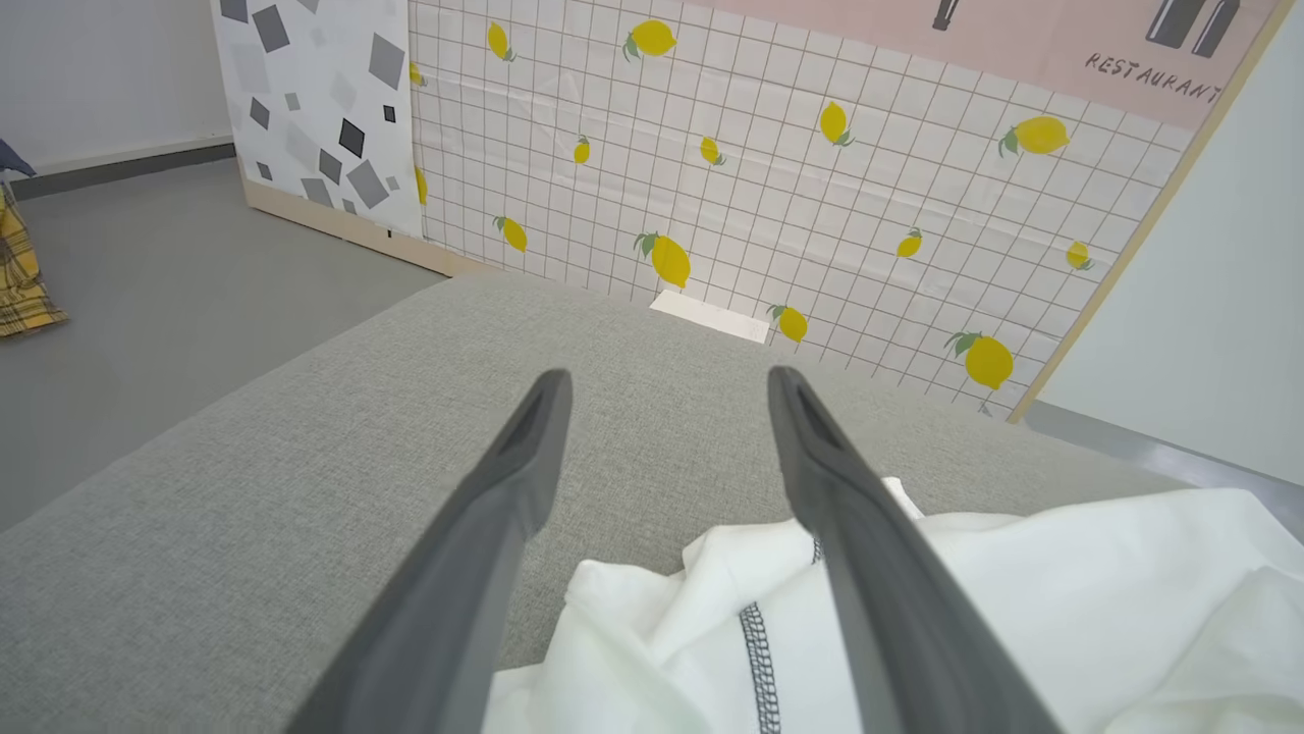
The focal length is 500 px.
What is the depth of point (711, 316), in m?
0.915
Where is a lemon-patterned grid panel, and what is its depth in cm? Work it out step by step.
Pixel: (764, 172)
Opposite edges: (409, 89), (1105, 275)
Apparent span = √((1105 - 409)² + (275 - 89)²) = 720 px
Actual span ≈ 121.3 cm
Distance = focal length × actual span / apparent span = 500 × 121.3 / 720 = 84.2 cm
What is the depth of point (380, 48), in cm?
91.8
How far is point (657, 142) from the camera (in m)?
0.849
